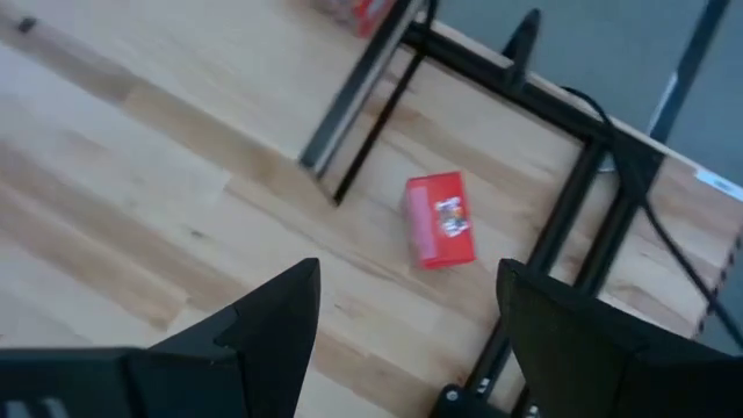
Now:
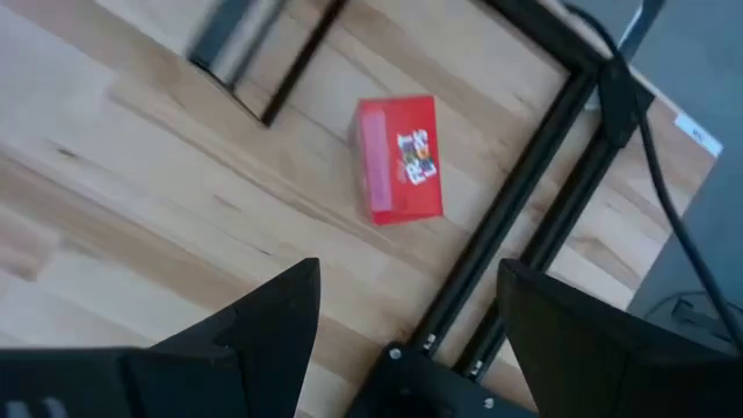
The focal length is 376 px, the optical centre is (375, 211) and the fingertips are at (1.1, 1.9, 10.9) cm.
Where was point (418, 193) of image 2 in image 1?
[454, 243]
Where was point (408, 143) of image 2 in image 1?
[444, 207]
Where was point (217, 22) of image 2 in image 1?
[318, 135]
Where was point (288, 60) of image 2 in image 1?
[353, 155]
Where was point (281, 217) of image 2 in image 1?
[350, 277]
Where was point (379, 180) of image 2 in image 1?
[424, 236]
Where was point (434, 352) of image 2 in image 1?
[489, 395]
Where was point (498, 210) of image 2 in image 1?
[535, 262]
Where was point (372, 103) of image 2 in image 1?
[416, 180]
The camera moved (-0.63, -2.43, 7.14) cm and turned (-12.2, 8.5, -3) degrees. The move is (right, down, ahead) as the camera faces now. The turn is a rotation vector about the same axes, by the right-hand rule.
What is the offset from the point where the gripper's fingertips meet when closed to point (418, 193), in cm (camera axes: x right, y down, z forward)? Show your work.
In image 1: (454, 243)
Lens distortion: small
Without the rotation = (454, 243) rotated by (12.2, -8.5, 3) degrees = (397, 165)
Parallax in y = 165 − 193 = -28 px
Pixels from centre = 165 − 211 = -46 px
Depth = (focal length × move down − pixels from centre × move ahead) ÷ parallax = (376 × (-2.43) − (-46) × 7.14) ÷ (-28) = (-913.68 − (-328.44)) ÷ (-28) = -585.24 ÷ (-28) = 20.9 cm
Right of the camera = (x − centre x) × depth ÷ focal length = (418 − 375) × 20.9 ÷ 376 = 2.4 cm
Down from the camera = (y − centre y) × depth ÷ focal length = (193 − 211) × 20.9 ÷ 376 = -1.0 cm
From the fingertips = (right, down, depth) − fingertips = (2.4, -1.0, 20.9) − (1.1, 1.9, 10.9) = (1.3, -2.9, 10.0) cm
Would closing now pinch that exact spot? no
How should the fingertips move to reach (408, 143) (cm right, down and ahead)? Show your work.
In image 1: (444, 207)
Lens distortion: small, but the point shifts too little to triangulate reliably
Depth by eye ≈ 21.1 cm
Right of the camera = (x − centre x) × depth ÷ focal length = (408 − 375) × 21.1 ÷ 376 = 1.9 cm
Down from the camera = (y − centre y) × depth ÷ focal length = (143 − 211) × 21.1 ÷ 376 = -3.8 cm
From the fingertips = (right, down, depth) − fingertips = (1.9, -3.8, 21.1) − (1.1, 1.9, 10.9) = (0.8, -5.7, 10.2) cm
Would closing now pinch that exact spot? no
